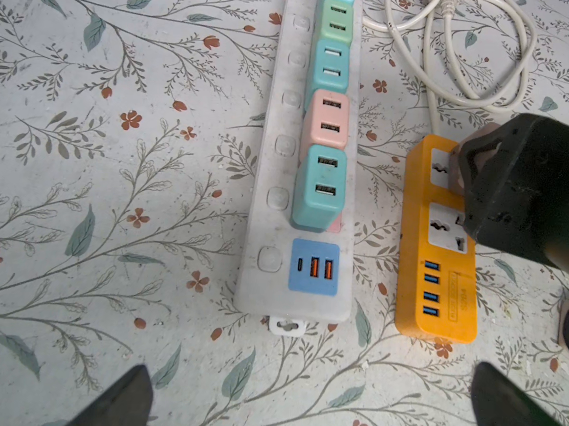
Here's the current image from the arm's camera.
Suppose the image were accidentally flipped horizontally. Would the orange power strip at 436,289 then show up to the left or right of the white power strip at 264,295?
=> Left.
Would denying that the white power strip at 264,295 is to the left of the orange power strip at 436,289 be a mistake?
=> Yes.
